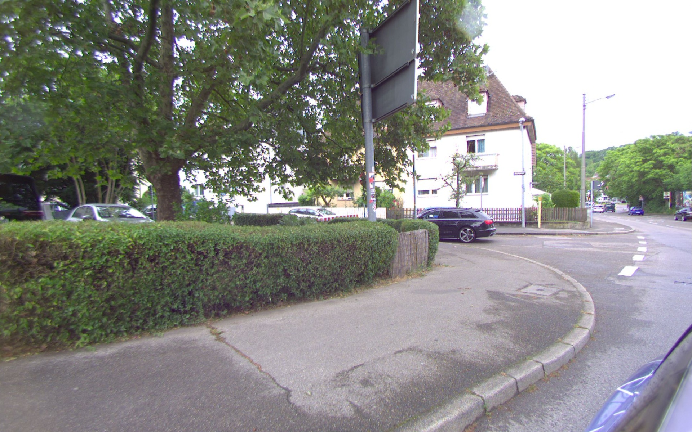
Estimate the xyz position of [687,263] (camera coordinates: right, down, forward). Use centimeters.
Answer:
(917, 131, 949)

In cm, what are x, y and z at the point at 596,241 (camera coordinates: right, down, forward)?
(1066, 118, 1495)

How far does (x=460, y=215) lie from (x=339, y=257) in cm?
1143

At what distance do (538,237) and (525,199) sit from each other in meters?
8.84

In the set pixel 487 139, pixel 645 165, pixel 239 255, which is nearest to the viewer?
pixel 239 255

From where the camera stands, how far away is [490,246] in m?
13.6

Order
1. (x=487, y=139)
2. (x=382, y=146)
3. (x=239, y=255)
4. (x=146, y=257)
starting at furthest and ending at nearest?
(x=487, y=139), (x=382, y=146), (x=239, y=255), (x=146, y=257)

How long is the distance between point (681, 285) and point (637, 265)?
2211 mm

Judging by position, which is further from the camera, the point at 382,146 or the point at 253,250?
the point at 382,146

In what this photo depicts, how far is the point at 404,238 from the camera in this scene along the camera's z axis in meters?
7.05

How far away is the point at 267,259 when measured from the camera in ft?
15.2

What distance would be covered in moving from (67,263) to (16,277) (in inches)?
13.8

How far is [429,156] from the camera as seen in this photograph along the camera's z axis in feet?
91.6

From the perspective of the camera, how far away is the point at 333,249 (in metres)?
5.30

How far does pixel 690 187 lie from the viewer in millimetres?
49651

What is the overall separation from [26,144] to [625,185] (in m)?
88.6

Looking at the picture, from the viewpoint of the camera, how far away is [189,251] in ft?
13.0

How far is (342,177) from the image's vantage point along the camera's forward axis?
1080 cm

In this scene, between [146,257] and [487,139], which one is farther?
[487,139]

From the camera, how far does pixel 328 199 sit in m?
32.5

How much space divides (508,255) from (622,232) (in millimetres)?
14071

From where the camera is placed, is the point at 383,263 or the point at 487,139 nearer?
the point at 383,263

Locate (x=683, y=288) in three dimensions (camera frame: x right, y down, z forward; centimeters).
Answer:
(645, 139, 675)
